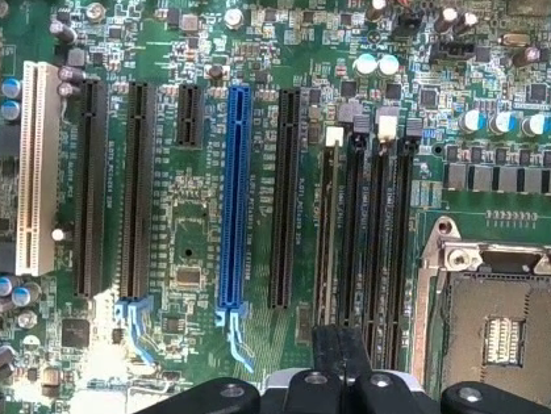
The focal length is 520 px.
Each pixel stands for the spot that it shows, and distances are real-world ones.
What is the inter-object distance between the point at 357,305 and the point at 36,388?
0.464ft

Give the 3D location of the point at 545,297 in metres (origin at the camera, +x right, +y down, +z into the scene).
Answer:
(0.113, 0.038, 0.213)

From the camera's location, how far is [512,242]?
0.21m

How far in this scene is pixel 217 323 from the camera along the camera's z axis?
0.673 feet

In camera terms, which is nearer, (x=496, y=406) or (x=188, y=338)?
(x=496, y=406)

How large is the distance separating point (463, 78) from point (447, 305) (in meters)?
0.10

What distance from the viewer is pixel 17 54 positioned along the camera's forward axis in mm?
217

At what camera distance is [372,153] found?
0.692ft

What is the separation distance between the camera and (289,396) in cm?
10.4

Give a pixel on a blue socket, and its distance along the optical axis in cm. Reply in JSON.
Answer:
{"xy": [236, 199], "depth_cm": 21.2}

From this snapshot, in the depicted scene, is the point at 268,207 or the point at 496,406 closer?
the point at 496,406

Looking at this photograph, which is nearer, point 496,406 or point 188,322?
point 496,406

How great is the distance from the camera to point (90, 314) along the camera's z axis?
0.22 metres

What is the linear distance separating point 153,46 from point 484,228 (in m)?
0.16

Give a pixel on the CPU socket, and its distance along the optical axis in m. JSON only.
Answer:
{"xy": [505, 329], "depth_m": 0.214}

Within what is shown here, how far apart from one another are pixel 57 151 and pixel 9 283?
0.188 ft

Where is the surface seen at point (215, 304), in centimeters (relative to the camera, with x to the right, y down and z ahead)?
(-2.5, 4.1, 22.0)

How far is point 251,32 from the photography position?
21.4 centimetres

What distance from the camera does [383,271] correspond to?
21.4cm
